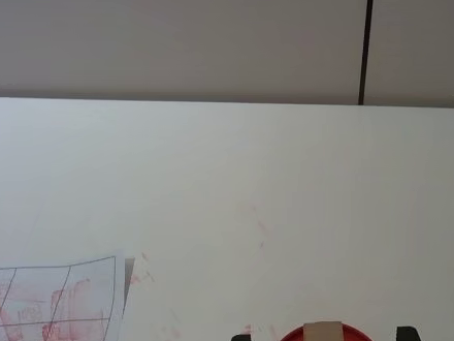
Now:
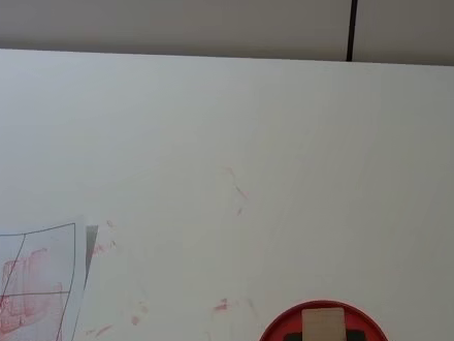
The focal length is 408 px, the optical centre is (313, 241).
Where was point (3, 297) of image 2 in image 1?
[52, 322]
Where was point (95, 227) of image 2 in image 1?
[132, 260]
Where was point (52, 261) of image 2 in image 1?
[94, 291]
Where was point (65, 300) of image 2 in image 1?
[106, 325]
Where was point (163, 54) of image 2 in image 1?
[192, 100]
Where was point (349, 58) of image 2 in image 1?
[361, 101]
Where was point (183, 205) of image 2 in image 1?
[210, 238]
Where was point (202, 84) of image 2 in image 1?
[227, 128]
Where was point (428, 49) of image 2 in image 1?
[434, 91]
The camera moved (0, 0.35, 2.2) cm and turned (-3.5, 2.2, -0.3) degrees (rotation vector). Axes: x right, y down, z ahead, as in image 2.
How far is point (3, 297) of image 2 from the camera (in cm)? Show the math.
Match in image 1: (52, 322)
Lens distortion: small
Corrected for the turn = (52, 322) rotated by (3.5, -2.2, 0.3) degrees = (32, 297)
Disparity in x = 32 - 3 = 29 px
Pixels from centre = 32 - 313 = -281 px
Depth = (focal length * move right - pixels from centre * move ahead) / disparity = (408 * 0 - (-281) * 2.2) / 29 = (0 - (-618.2)) / 29 = 618.2 / 29 = 21.3 cm
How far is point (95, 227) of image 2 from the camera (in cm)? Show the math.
Match in image 1: (132, 260)
Lens distortion: small
Corrected for the turn = (132, 260) rotated by (3.5, -2.2, 0.3) degrees = (113, 234)
Disparity in x = 113 - 95 = 18 px
Pixels from centre = 113 - 313 = -200 px
Depth = (focal length * move right - pixels from centre * move ahead) / disparity = (408 * 0 - (-200) * 2.2) / 18 = (0 - (-440)) / 18 = 440 / 18 = 24.4 cm
